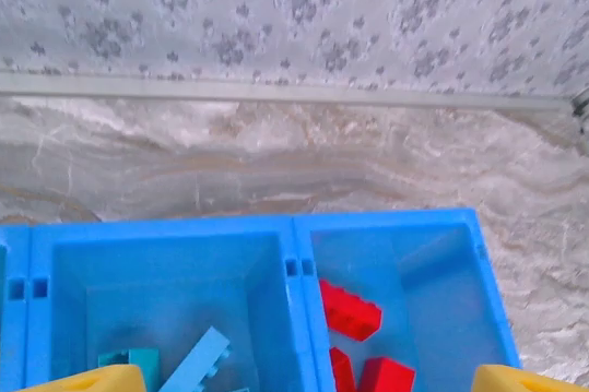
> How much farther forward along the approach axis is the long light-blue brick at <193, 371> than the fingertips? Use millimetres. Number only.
161
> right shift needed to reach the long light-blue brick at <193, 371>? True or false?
False.
